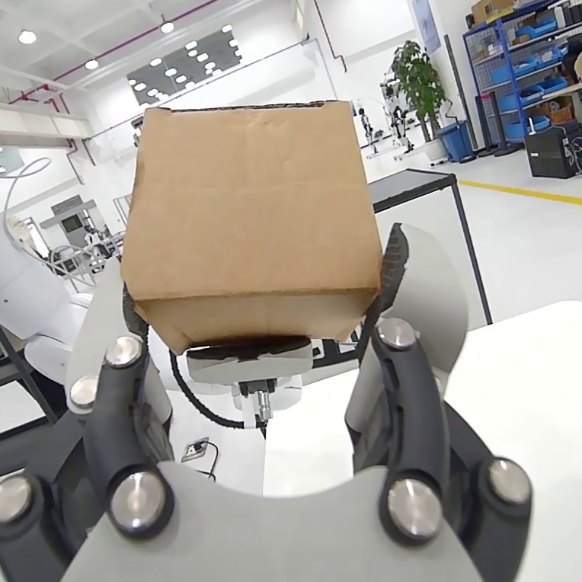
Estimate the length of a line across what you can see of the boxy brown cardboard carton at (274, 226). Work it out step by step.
Physical size ~ 7.4 cm
Edges: (126, 232), (374, 222)
Size in pixels = sqrt((374 - 126)**2 + (232 - 222)**2) = 248 px
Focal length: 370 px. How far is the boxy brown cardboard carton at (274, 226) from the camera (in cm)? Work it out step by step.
Depth = focal length * physical size / size in pixels = 370 * 7.4 / 248 = 11.0 cm
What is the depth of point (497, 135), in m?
4.652
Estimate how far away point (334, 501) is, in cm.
6.0
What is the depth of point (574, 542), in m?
0.321
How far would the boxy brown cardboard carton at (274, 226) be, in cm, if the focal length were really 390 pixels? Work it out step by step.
Depth = focal length * physical size / size in pixels = 390 * 7.4 / 248 = 11.6 cm
